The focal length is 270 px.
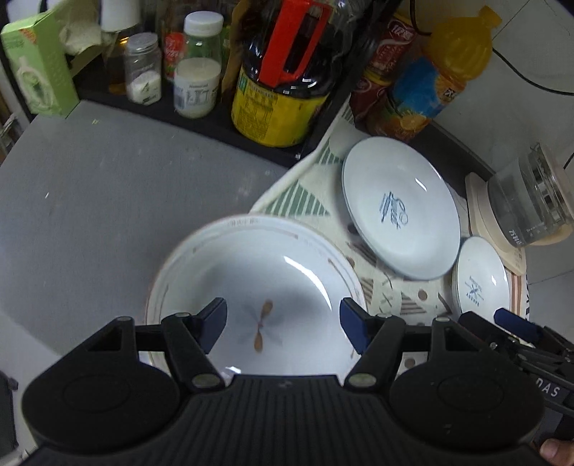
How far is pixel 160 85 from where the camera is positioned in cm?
27.3

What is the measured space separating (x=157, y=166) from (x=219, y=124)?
91 millimetres

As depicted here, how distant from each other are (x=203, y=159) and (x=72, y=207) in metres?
0.17

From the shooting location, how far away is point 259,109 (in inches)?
9.66

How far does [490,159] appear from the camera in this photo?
413 mm

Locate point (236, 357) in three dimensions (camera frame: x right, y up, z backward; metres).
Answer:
(-0.044, -0.110, -0.226)

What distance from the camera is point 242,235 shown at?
0.25m

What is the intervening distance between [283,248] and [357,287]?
0.08 meters

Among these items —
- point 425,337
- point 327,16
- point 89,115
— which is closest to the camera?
point 425,337

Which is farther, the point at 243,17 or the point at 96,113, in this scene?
the point at 96,113

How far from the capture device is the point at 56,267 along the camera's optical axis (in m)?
0.20

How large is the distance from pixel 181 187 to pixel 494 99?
1.647 ft

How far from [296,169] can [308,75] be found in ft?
0.33

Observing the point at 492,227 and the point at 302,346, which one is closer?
the point at 302,346

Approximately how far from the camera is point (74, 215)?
0.743 feet

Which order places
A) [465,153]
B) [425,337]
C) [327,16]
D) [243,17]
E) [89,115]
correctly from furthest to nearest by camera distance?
[465,153]
[89,115]
[243,17]
[327,16]
[425,337]

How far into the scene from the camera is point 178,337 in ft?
0.26

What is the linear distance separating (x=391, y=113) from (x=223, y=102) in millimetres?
234

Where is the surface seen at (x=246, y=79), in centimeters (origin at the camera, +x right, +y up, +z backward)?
(-3.7, 15.5, -22.7)

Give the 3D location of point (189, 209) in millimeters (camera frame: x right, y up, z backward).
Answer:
(-100, 30, -269)

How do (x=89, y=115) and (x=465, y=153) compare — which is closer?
(x=89, y=115)

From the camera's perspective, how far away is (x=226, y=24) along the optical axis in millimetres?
206

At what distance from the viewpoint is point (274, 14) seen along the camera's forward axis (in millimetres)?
170
